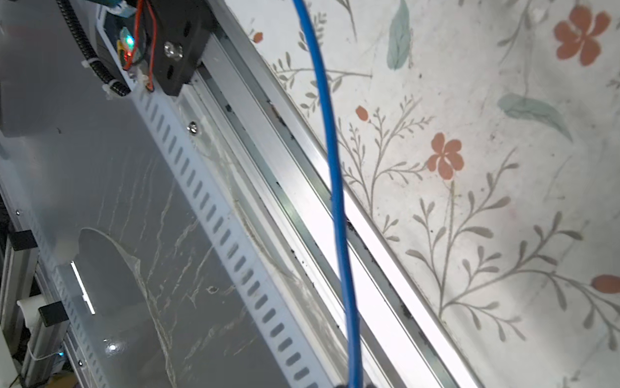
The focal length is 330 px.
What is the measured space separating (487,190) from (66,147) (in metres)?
0.47

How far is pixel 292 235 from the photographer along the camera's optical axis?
0.727 feet

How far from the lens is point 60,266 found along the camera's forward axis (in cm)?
51.7

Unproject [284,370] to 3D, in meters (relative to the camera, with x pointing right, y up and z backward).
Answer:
(-0.017, -0.120, -0.240)

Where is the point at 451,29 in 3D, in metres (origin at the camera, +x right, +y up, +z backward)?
(0.062, 0.067, -0.142)

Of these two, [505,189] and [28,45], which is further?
[28,45]

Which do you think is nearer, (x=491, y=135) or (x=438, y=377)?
(x=491, y=135)

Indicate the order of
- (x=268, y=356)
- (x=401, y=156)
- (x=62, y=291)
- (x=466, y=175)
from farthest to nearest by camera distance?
(x=62, y=291), (x=268, y=356), (x=401, y=156), (x=466, y=175)

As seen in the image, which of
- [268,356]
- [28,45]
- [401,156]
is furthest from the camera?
[28,45]

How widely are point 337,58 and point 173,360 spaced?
1.019ft

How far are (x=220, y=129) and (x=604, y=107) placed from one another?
0.22m

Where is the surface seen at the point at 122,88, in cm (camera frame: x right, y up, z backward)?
(-16.9, 8.9, -34.4)

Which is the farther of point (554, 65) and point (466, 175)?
point (466, 175)

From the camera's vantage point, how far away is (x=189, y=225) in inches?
11.54

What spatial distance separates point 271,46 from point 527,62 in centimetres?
14.3

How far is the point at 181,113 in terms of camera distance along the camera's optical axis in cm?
28.0

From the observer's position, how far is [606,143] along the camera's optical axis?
10.9 cm

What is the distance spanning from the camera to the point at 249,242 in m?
0.25

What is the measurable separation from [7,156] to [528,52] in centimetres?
72.1

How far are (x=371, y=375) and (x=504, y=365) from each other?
0.261ft

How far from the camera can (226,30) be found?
0.781ft

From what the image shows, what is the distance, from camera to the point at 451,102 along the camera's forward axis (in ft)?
0.47

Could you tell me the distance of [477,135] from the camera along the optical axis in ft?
0.45
